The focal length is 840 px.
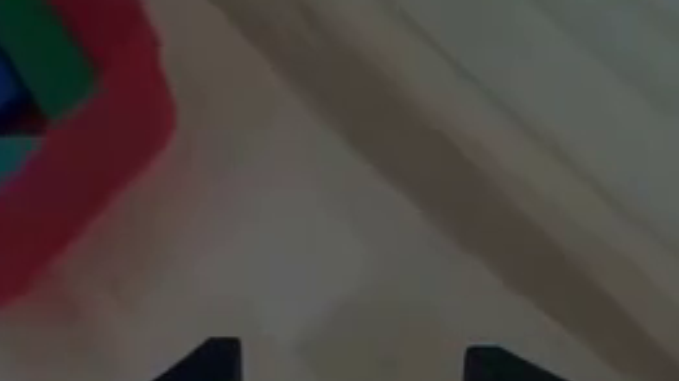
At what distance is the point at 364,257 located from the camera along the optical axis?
0.968 feet

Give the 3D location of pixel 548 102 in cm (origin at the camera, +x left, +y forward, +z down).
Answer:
(-7.4, 30.8, -3.1)

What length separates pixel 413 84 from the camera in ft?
1.037

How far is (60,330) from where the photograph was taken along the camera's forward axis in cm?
29.6

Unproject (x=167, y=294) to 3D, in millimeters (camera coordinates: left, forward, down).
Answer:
(62, 297, 37)

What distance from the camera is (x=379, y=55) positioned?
32.1 centimetres

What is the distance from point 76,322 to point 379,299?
109 millimetres

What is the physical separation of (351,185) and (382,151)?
17 mm

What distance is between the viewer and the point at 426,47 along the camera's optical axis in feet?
1.051

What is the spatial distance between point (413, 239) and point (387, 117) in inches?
1.87

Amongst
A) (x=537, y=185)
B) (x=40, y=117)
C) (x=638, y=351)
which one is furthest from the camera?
(x=40, y=117)

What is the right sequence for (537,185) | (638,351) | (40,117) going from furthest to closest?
(40,117)
(537,185)
(638,351)

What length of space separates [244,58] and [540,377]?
0.250 metres

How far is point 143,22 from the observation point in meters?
0.259

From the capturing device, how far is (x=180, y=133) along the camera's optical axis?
1.044ft

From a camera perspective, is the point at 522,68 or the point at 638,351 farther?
the point at 522,68

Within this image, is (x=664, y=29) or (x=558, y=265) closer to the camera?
(x=558, y=265)

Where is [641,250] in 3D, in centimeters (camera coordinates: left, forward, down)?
(-10.0, 28.7, 2.0)

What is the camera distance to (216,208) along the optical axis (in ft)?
1.006

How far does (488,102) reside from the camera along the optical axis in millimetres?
311

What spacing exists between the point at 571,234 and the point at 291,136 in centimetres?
10.5

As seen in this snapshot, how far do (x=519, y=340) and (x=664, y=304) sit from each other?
0.158 feet

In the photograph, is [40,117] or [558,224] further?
[40,117]
